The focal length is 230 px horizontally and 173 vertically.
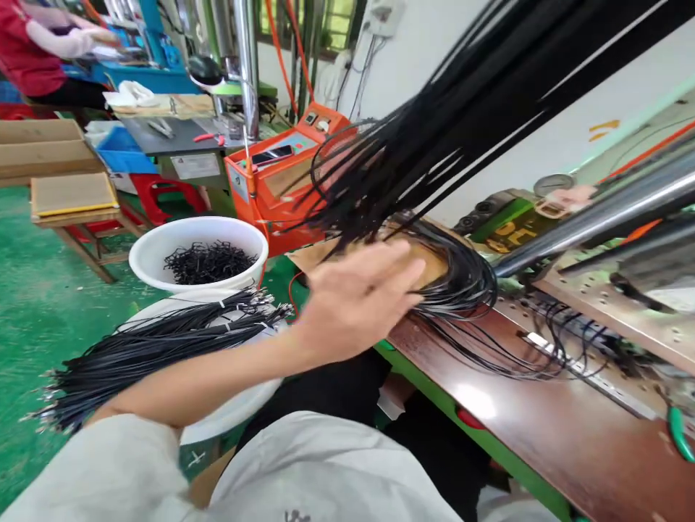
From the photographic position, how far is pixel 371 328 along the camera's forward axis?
0.565ft

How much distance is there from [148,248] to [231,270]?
0.33 m

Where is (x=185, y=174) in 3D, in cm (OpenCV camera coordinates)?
(-59.2, -41.9, 76.8)

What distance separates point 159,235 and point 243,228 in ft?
1.17

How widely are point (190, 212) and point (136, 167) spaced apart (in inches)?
21.60

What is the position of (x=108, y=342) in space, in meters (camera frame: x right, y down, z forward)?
(-0.633, 0.285, 0.524)

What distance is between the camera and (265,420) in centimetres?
39.7

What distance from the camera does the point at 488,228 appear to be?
650 millimetres

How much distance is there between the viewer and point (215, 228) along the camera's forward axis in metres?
1.05

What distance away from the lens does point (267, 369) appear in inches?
7.27

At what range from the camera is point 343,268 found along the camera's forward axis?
16.8 centimetres

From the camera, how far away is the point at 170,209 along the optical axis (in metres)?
1.56

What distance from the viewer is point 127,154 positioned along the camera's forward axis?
99.0cm

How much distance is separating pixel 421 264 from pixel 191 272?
1.01 m

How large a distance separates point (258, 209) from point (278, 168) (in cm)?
21.8

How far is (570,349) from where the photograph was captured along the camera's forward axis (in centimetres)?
46.5

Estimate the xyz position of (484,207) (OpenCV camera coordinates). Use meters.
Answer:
(0.321, -0.167, 0.584)
